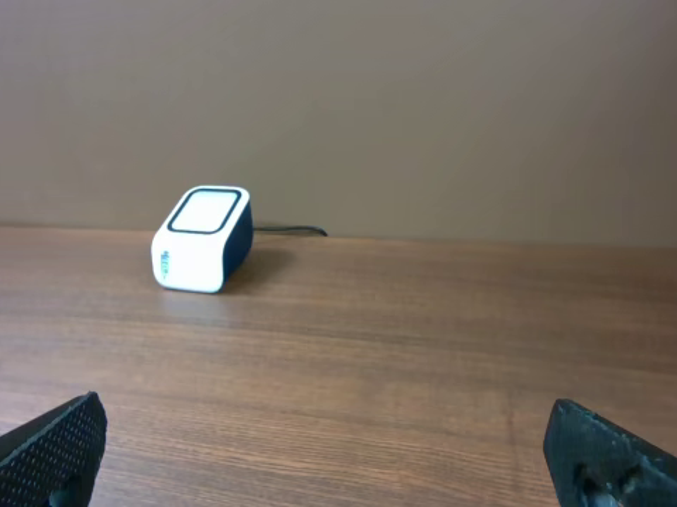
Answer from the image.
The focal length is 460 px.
A string stretched from the scanner seen at (202,241) to the spot at (205,130) would measure 188 millimeters.
From the viewpoint of this photo, the scanner seen at (202,241) is 494 millimeters away.
Of the spot at (322,213) and the spot at (468,397), the one sitting further away is the spot at (322,213).
The camera is separated from the spot at (81,349) by 422 millimeters.
The extra depth of the spot at (205,130) over the spot at (343,479) is 310 millimeters.
